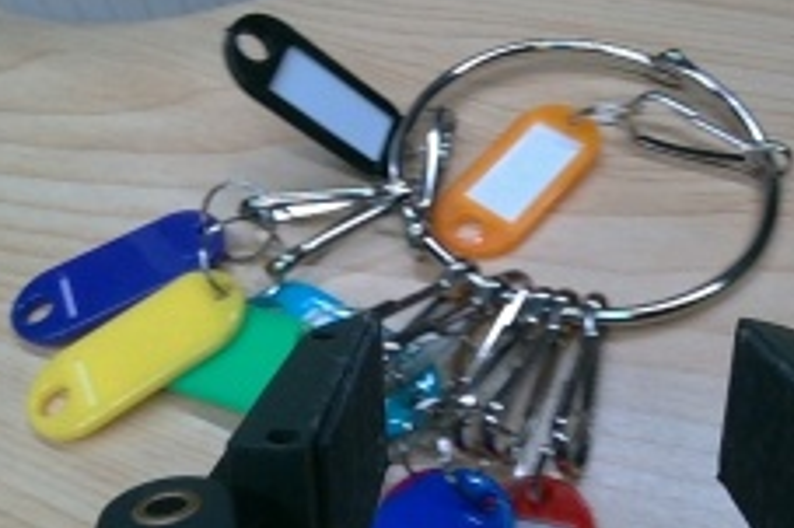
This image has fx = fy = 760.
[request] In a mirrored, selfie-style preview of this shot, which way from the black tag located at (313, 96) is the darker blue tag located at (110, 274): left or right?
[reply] Right
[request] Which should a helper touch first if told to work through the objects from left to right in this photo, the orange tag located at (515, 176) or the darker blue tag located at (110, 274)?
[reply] The darker blue tag
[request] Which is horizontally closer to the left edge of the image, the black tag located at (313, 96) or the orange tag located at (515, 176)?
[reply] The black tag
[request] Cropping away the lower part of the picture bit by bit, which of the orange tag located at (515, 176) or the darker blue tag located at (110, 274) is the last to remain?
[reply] The orange tag
